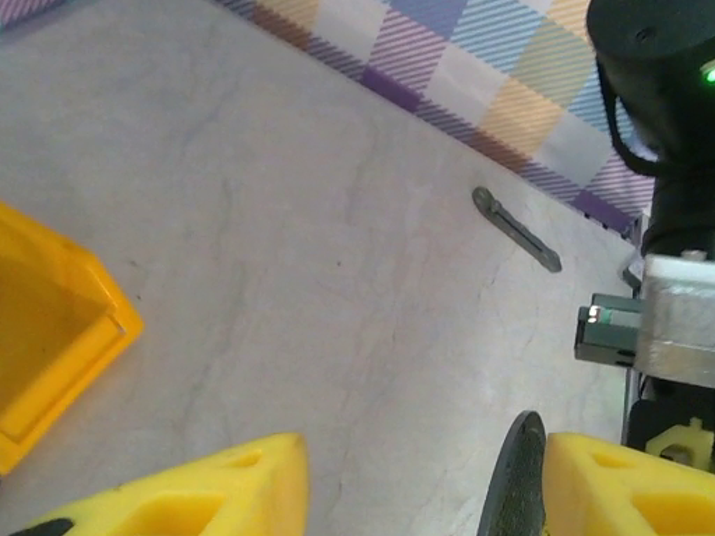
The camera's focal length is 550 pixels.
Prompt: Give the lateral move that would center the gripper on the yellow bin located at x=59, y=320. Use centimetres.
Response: 26.4 centimetres left.

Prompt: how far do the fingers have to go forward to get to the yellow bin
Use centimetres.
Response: Approx. 26.7 centimetres.

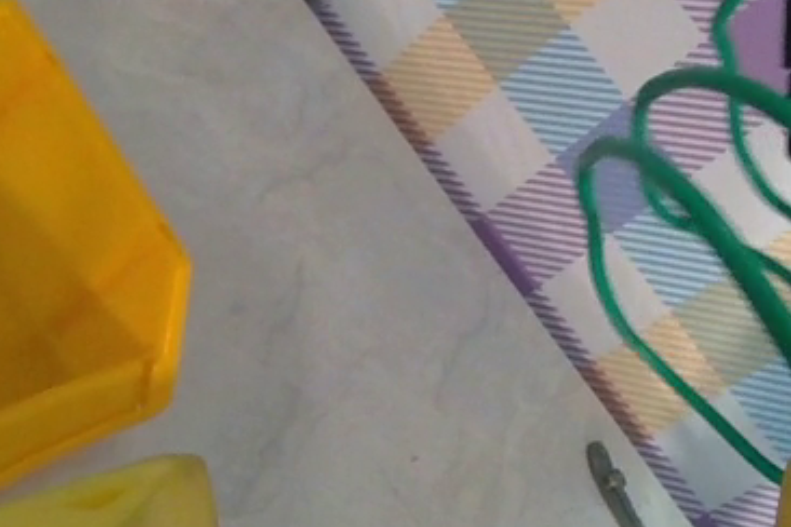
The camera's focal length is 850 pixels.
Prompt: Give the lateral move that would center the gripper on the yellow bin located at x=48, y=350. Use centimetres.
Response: 18.4 centimetres left.

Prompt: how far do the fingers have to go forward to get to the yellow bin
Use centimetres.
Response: Approx. 21.8 centimetres.

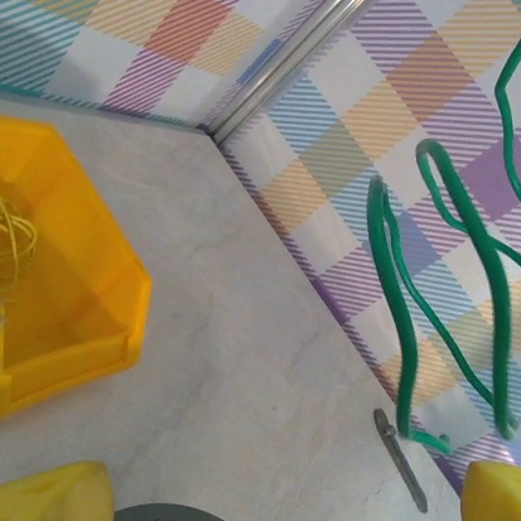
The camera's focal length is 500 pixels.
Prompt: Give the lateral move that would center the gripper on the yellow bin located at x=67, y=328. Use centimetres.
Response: 15.8 centimetres left.

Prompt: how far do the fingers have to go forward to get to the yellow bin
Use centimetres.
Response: Approx. 24.9 centimetres.

